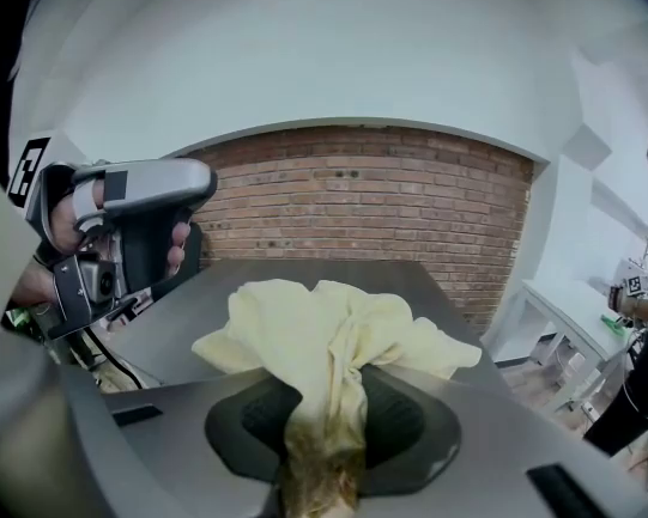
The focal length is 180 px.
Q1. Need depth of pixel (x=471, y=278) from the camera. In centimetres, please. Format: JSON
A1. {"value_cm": 86.3}

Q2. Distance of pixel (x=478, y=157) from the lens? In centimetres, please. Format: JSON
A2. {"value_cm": 65.3}

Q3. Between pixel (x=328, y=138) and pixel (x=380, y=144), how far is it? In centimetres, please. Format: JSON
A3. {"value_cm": 23.4}

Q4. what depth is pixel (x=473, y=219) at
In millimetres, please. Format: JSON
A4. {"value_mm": 760}

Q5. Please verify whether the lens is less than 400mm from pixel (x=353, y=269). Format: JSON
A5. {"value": false}

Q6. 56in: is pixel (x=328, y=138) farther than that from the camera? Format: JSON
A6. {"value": false}

